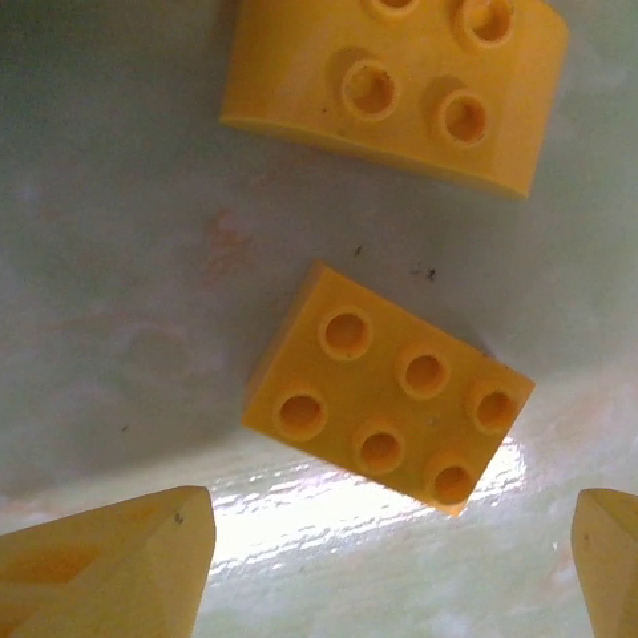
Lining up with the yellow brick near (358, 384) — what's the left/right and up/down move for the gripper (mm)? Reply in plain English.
You'd go 6 mm left and 16 mm up.
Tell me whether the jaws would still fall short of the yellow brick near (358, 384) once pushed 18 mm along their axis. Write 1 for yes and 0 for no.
0
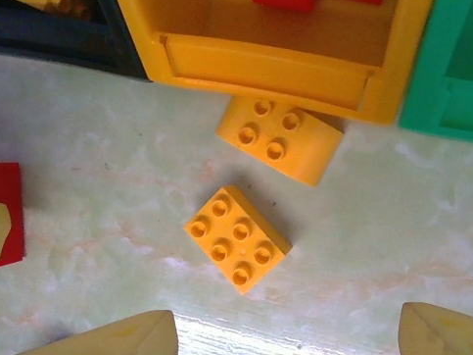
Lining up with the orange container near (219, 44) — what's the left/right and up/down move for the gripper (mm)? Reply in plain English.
You'd go 28 mm left and 54 mm up.
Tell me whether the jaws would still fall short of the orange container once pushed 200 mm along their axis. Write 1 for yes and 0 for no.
0
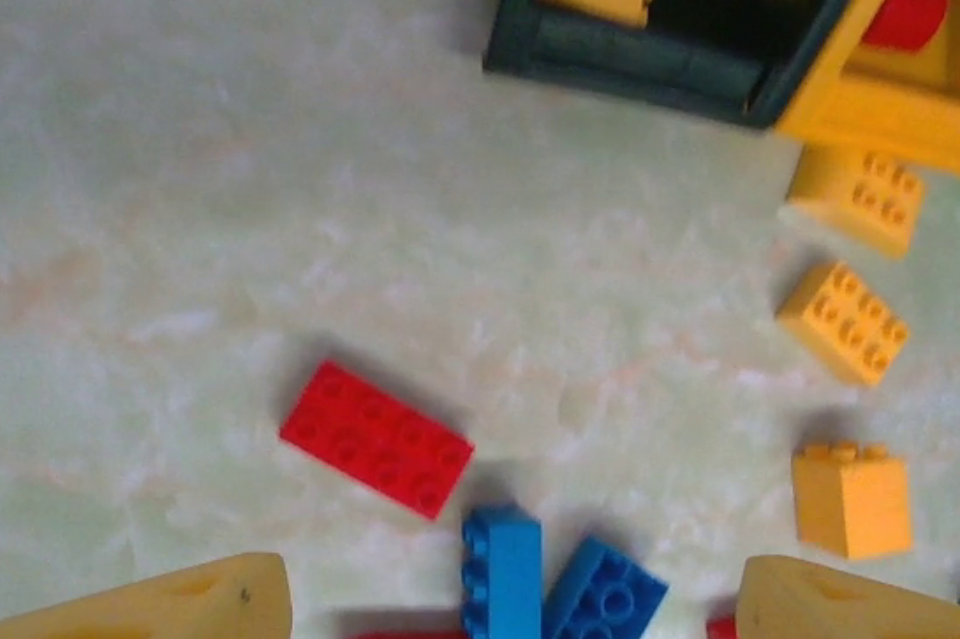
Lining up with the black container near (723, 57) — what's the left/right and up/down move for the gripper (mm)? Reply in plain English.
You'd go 76 mm right and 36 mm up.
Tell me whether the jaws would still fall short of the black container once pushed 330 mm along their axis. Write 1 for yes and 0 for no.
0
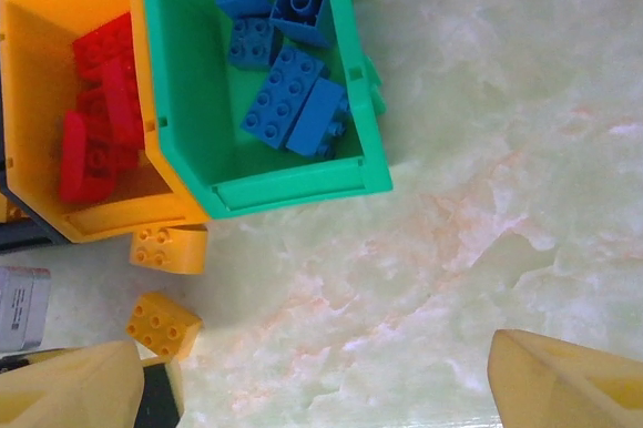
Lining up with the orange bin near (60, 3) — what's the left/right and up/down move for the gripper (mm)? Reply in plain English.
You'd go 176 mm left and 63 mm up.
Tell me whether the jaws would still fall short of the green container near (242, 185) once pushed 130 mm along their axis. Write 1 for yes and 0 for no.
1
